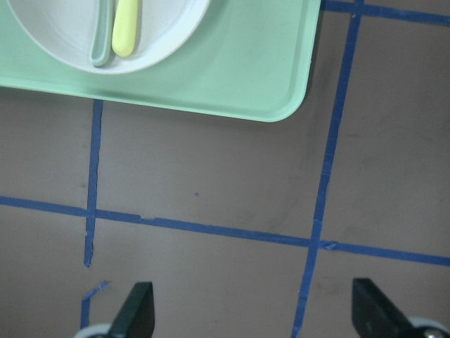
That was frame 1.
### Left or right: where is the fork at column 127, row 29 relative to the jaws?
left

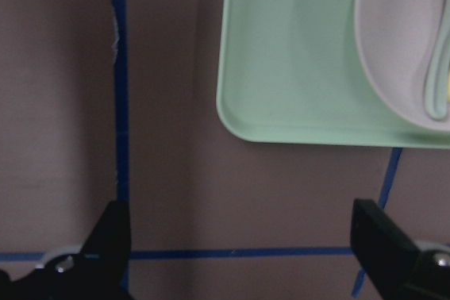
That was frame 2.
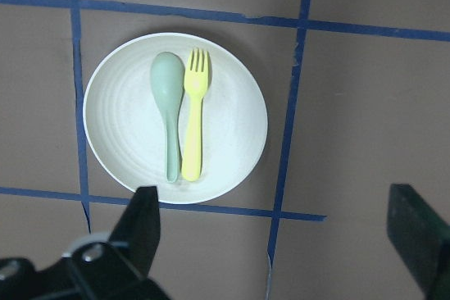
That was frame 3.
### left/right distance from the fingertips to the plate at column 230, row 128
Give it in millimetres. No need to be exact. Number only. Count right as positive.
-35

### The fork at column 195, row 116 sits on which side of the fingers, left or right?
left

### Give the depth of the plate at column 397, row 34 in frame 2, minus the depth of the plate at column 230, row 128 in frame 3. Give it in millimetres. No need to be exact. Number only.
-154

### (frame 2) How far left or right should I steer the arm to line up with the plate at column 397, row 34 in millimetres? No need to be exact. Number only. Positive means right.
129

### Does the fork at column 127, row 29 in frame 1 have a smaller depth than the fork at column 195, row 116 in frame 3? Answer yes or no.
Yes

